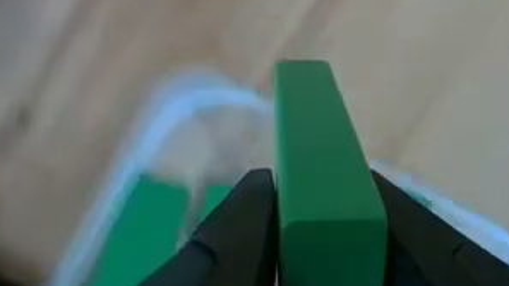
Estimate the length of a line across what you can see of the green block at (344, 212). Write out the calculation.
Actual span ≈ 1.4 cm
Edges: (280, 214), (383, 211)
Apparent span = √((383 − 280)² + (214 − 211)²) = 103 px
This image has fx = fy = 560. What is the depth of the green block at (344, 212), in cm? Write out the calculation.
Depth = focal length × actual span / apparent span = 560 × 1.4 / 103 = 7.6 cm
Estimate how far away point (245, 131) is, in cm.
26.5
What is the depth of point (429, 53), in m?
0.28
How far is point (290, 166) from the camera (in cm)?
9.1
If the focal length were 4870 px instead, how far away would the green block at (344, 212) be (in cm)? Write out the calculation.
Depth = focal length × actual span / apparent span = 4870 × 1.4 / 103 = 66.2 cm
